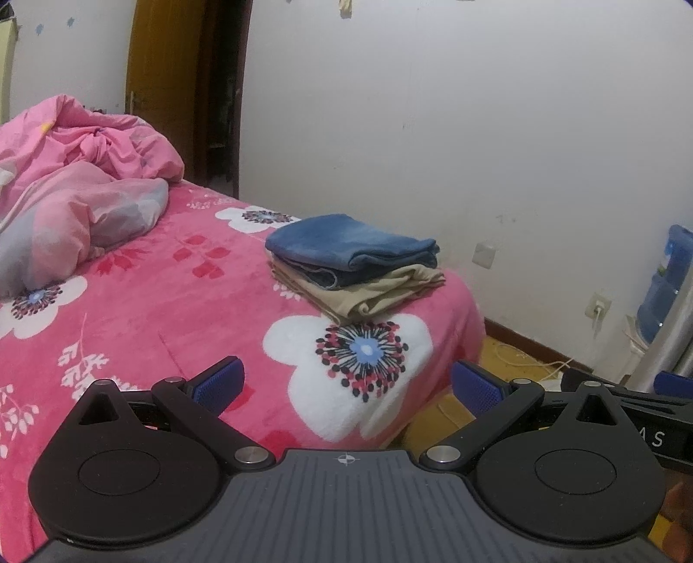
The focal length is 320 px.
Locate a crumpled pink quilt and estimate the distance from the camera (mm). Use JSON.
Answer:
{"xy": [78, 173], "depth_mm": 573}

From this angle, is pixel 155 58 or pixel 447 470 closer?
pixel 447 470

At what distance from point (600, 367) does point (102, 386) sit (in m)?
1.353

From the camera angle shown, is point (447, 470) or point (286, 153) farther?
point (286, 153)

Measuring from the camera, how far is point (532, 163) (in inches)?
37.88

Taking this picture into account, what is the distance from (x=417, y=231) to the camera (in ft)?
4.463

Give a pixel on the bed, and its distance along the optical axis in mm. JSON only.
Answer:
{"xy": [173, 312], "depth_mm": 428}

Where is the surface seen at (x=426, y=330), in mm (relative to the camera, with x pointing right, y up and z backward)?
(115, -67, -465)

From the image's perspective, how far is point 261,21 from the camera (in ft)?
4.809

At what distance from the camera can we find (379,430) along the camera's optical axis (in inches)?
15.14

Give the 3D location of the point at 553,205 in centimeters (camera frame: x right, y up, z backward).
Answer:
(72.9, 28.4, -96.4)

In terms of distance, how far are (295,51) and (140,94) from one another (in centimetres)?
118.7

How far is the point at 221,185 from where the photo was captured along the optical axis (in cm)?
284.0

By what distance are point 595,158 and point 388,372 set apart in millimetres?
1039

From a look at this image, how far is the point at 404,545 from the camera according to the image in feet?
0.124

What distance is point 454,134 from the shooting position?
1108 millimetres

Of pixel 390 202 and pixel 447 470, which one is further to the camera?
pixel 390 202

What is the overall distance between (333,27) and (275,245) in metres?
1.405

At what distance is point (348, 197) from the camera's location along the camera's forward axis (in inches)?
60.31
